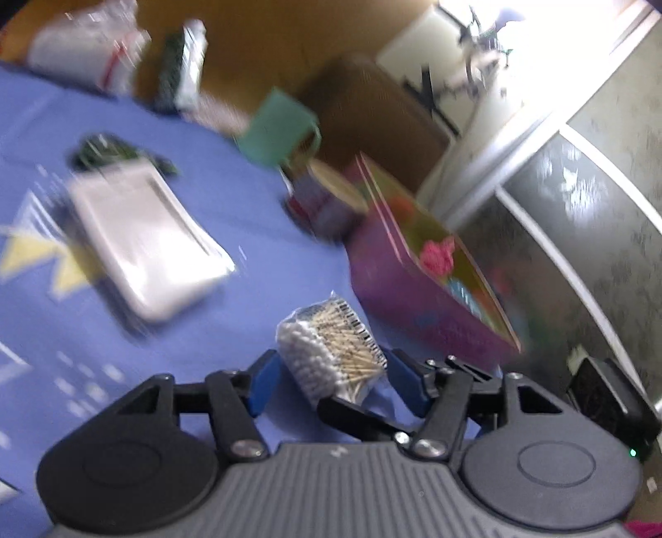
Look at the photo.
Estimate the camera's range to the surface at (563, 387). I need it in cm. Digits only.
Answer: 51.3
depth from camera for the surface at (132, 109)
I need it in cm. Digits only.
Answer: 24.7
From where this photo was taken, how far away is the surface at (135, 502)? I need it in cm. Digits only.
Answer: 3.6
